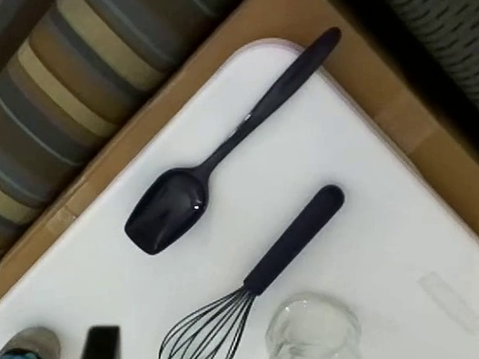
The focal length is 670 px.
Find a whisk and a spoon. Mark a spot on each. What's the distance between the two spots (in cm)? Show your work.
Whisk: pixel (201, 343), depth ≈ 68.9 cm
Spoon: pixel (172, 204), depth ≈ 60.9 cm
Difference in the image plane ≈ 13.8 cm
Depth difference = 68.9 - 60.9 = 8.0 cm
Total distance = √(difference in the image plane² + depth difference²) = √(13.8² + 8.0²) = 16.0 cm
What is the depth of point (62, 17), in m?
0.655
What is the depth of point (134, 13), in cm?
63.5
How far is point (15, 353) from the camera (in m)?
0.692
